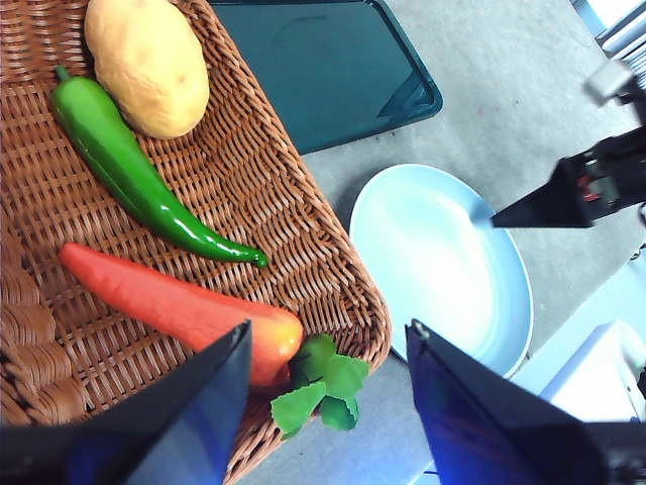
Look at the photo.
Operator: Suppose a bug flipped the camera feed horizontally. Would the carrot then show up to the left or right of the green pepper at [88, 115]? Format: JSON
Robot: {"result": "left"}
Operator: After releasing the green pepper at [88, 115], which way in the camera image should the wrist move to get to the carrot, right or left? Format: JSON
Robot: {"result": "right"}
Operator: For a grab at the centre of this view, which way should the robot correct to get the blue plate at [447, 270], right or left? Format: JSON
Robot: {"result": "right"}
